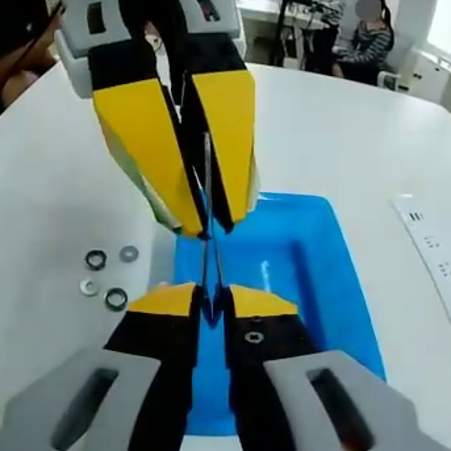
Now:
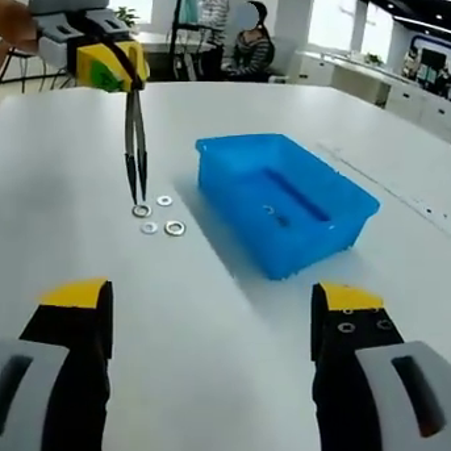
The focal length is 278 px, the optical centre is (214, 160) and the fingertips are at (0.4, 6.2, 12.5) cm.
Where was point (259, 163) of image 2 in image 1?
[290, 231]
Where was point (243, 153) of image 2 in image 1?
[279, 214]
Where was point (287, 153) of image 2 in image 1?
[322, 227]
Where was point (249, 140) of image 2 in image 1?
[290, 200]
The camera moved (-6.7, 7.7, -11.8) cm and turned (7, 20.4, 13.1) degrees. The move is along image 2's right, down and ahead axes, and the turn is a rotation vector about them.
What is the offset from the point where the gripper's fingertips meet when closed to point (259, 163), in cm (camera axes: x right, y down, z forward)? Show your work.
Match in image 1: (290, 231)
Lens distortion: small
Without the rotation = (290, 231) rotated by (-7, -20.4, -13.1) degrees = (209, 257)
Parallax in y = 257 − 163 = 94 px
Pixels from centre = 257 − 160 = 97 px
Depth = (focal length × move down − pixels from centre × move ahead) / parallax = (278 × 7.7 − 97 × (-11.8)) / 94 = (2140.6 − (-1144.6)) / 94 = 3285.2 / 94 = 34.9 cm
Right of the camera = (x − centre x) × depth / focal length = (259 − 214) × 34.9 / 278 = 5.6 cm
Down from the camera = (y − centre y) × depth / focal length = (163 − 160) × 34.9 / 278 = 0.4 cm
Offset = (right, down, depth) − fingertips = (5.6, 0.4, 34.9) − (0.4, 6.2, 12.5) = (5.2, -5.8, 22.4) cm
If I closed now, would that point be between the fingertips? no
